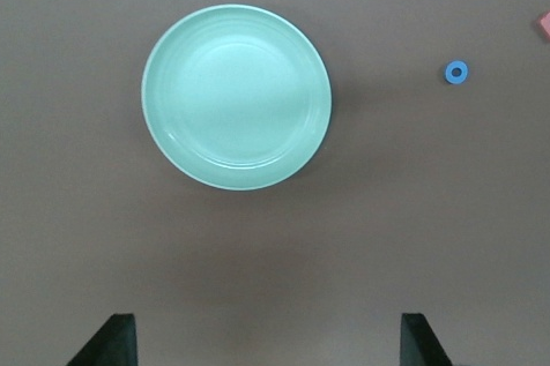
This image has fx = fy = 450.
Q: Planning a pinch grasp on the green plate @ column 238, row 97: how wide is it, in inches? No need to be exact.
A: That'd be about 8 inches.
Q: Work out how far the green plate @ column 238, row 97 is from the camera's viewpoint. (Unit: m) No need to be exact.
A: Its depth is about 0.49 metres.
